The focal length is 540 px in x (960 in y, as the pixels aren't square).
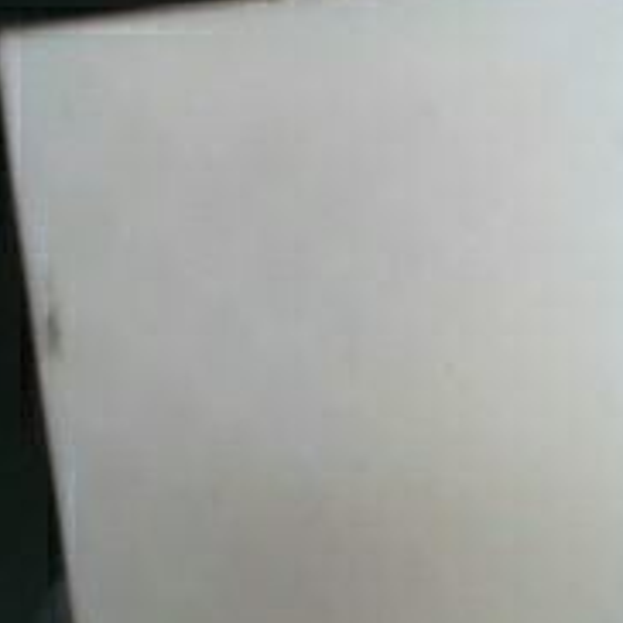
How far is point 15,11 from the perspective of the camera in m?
0.199

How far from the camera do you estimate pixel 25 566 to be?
226 millimetres

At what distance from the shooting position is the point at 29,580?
0.227 meters

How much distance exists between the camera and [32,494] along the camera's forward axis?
0.732 feet

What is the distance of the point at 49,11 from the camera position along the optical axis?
7.90 inches

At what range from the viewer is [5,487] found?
0.725 ft

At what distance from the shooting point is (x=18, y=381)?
21.6 cm

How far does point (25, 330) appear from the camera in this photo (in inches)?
8.45
